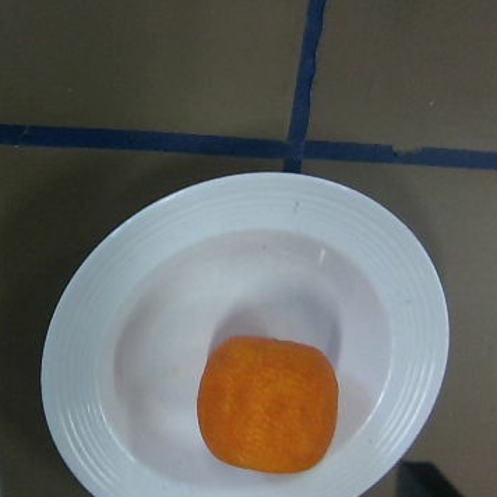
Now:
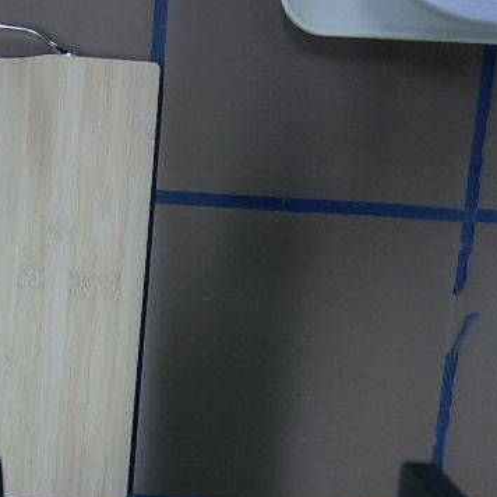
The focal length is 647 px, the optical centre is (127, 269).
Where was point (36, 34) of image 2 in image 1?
out of view
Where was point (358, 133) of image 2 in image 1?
[133, 24]
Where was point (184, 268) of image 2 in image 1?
out of view
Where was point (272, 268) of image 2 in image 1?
[14, 229]
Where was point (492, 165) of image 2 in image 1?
[329, 76]
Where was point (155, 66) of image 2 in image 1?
out of view
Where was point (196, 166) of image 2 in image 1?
out of view
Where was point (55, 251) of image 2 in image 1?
out of view
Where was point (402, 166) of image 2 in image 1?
[200, 78]
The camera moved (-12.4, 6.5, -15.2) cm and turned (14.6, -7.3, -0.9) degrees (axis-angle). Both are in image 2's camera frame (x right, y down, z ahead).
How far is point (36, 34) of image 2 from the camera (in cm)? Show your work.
In image 1: out of view, so can't triangulate
Estimated depth ≈ 46.6 cm
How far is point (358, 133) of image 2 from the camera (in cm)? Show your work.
In image 1: (133, 24)
Lens distortion: small
With the camera's turn undone = (133, 24) rotated by (-14.6, 7.3, 0.9) degrees = (216, 199)
Disparity in x = 216 − 358 = -142 px
Pixels from centre = 216 − 127 = 89 px
Depth = (focal length × move right − pixels from centre × move ahead) / disparity = (647 × (-12.4) − 89 × (-15.2)) / (-142) = (-8022.8 − (-1352.8)) / (-142) = -6670 / (-142) = 47.0 cm
